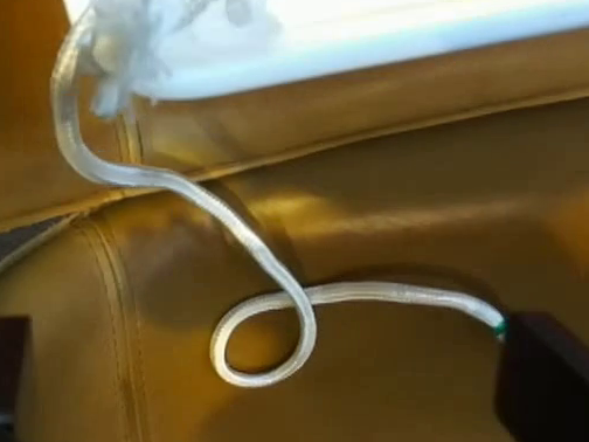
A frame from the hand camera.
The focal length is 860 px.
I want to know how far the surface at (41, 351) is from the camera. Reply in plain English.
The surface at (41, 351) has a depth from the camera of 31.9 cm.

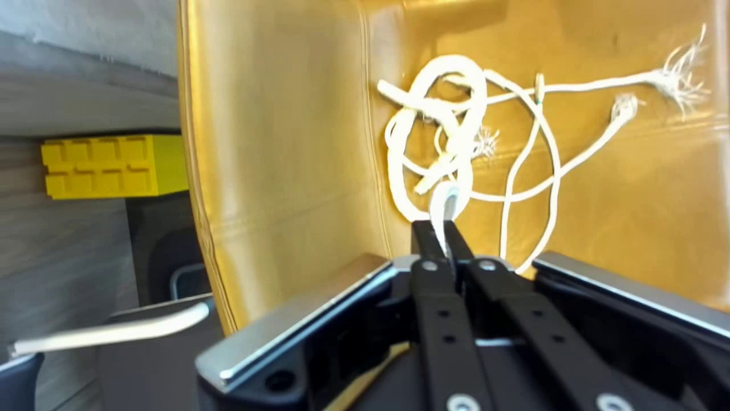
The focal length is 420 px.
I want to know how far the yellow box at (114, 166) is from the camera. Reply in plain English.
The yellow box at (114, 166) has a depth from the camera of 101.7 cm.

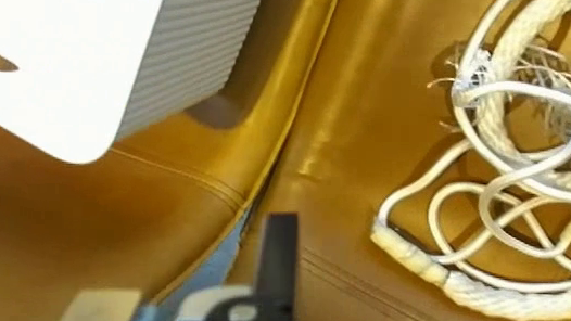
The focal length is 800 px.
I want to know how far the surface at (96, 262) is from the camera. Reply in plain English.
The surface at (96, 262) has a depth from the camera of 46.4 cm.

